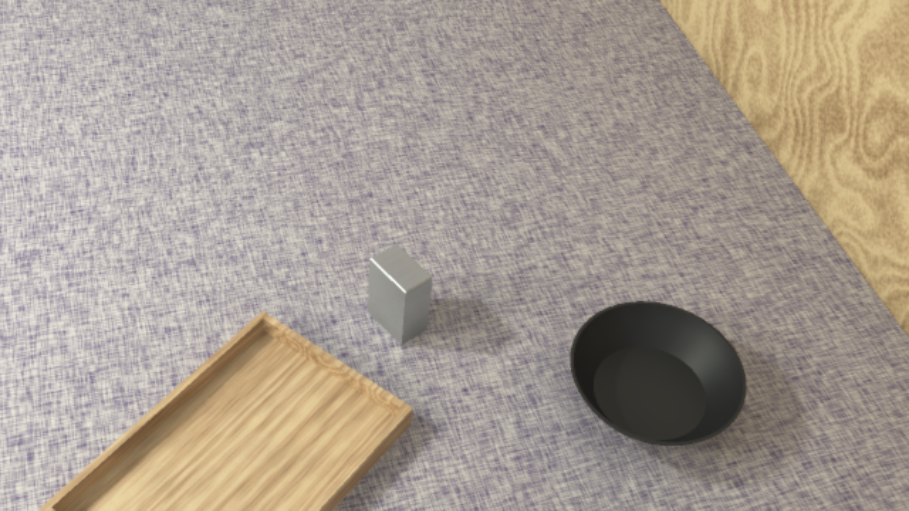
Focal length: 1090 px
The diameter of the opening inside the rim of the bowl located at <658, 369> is 12 cm.
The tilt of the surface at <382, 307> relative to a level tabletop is 90 degrees.
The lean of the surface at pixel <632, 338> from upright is 38 degrees.
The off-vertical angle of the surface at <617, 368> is 90 degrees.
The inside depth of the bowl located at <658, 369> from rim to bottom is 3 cm.
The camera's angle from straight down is 43 degrees.
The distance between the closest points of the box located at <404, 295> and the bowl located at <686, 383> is 10 cm.
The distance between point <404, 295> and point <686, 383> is 21 cm.
